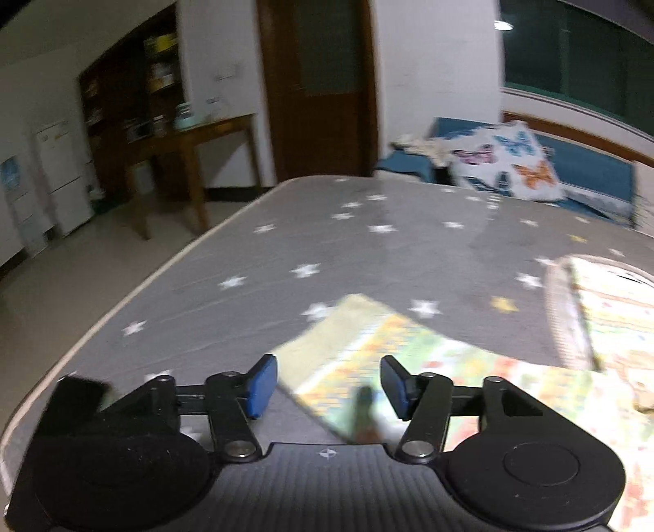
Q: Tell which is farther away: the point at column 216, row 287 or the point at column 531, row 138.
A: the point at column 531, row 138
Q: What is the depth value of the point at column 546, row 140?
A: around 1.28 metres
Q: Q: distance between the point at column 313, row 97 and the point at column 531, row 138?
A: around 1.53 metres
Q: in the picture how much farther away the point at column 439, row 64 is than the point at column 312, row 362
A: around 1.19 metres
Q: Who's farther from the camera here, the point at column 576, row 168 or the point at column 313, row 97?
A: the point at column 313, row 97
Q: How distant is the point at column 576, row 168 from the point at column 216, row 287?
A: around 1.97 metres
Q: How far is the point at column 312, row 362 from the point at column 439, row 64?
A: around 1.97 metres
